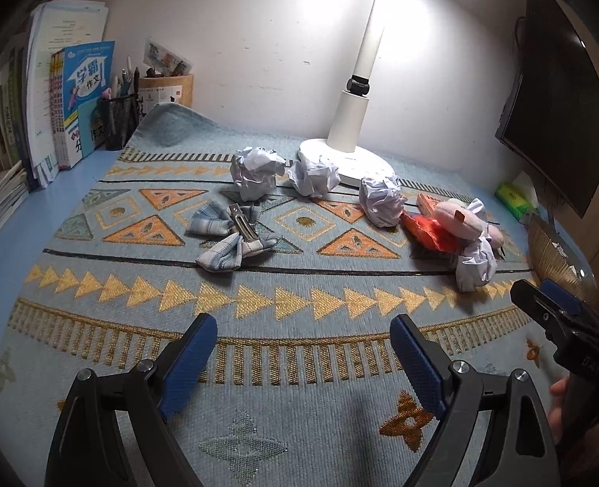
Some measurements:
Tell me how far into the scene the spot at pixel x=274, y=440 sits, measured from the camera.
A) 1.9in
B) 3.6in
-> B
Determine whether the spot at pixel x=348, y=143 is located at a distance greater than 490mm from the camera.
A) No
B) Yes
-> A
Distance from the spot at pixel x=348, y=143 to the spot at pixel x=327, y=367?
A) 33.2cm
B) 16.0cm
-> A
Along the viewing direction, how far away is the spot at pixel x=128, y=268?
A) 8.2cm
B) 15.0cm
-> B
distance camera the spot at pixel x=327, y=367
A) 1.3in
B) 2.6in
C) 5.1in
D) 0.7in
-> C
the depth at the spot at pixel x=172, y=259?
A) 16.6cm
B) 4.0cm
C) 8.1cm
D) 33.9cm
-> A
